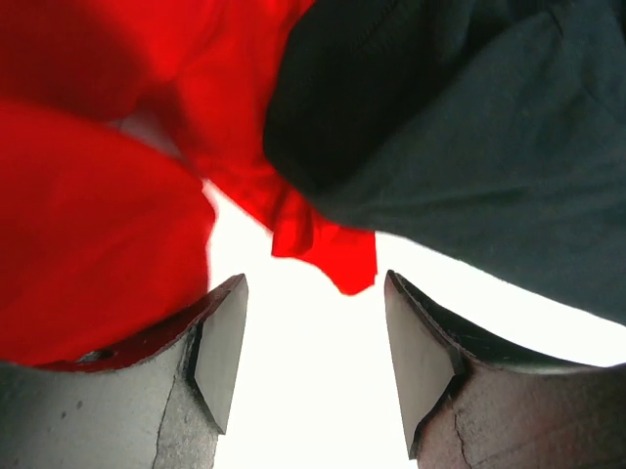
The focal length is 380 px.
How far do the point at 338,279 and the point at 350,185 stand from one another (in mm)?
59

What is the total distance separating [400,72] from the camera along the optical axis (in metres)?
0.158

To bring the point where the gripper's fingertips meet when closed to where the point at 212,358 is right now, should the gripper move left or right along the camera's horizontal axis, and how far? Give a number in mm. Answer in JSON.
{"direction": "left", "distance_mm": 26}

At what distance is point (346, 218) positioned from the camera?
0.566ft

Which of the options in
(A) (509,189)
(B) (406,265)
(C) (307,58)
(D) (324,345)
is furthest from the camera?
(D) (324,345)

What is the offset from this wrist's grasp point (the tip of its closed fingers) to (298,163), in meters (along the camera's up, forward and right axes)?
(0.051, 0.020, -0.007)

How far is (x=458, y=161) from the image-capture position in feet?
0.555

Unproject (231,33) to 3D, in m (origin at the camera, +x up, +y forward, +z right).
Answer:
(0.077, 0.144, -0.033)

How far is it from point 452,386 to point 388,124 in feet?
0.376

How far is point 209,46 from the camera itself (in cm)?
14.3

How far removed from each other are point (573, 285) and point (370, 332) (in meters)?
0.119

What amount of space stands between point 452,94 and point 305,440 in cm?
24.1

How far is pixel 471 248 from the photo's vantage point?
0.198 metres

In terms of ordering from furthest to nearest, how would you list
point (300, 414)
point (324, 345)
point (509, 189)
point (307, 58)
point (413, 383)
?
point (300, 414) → point (324, 345) → point (509, 189) → point (307, 58) → point (413, 383)

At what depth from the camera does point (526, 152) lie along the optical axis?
0.177 meters

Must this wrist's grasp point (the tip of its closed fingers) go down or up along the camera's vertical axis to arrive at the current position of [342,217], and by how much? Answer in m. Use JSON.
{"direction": "up", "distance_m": 0.027}

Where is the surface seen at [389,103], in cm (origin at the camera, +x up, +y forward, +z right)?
(5.6, 16.1, 3.0)

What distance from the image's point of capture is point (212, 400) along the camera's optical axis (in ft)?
0.327

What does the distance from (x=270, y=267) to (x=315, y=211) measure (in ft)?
0.149

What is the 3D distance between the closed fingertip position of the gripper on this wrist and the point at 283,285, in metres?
0.063

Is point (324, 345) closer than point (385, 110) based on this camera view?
No

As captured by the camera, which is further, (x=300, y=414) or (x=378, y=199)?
(x=300, y=414)

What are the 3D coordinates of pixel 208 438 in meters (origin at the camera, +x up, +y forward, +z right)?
(-0.052, 0.097, -0.028)

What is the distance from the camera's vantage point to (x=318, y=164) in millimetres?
168

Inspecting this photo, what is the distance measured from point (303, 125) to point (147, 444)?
13.1cm

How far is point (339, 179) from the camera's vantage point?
163 millimetres

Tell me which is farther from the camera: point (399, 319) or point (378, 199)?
point (378, 199)
